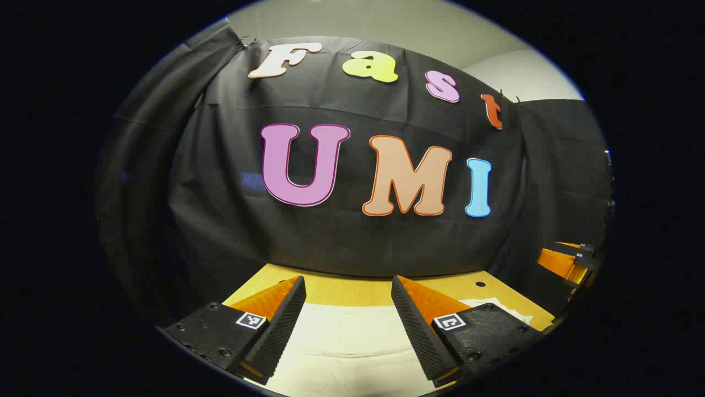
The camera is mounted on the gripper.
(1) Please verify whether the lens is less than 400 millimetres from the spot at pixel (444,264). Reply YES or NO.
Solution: NO
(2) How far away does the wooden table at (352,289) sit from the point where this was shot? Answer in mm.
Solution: Its depth is about 550 millimetres.
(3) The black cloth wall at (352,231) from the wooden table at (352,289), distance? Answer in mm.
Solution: Around 239 millimetres, point to point.
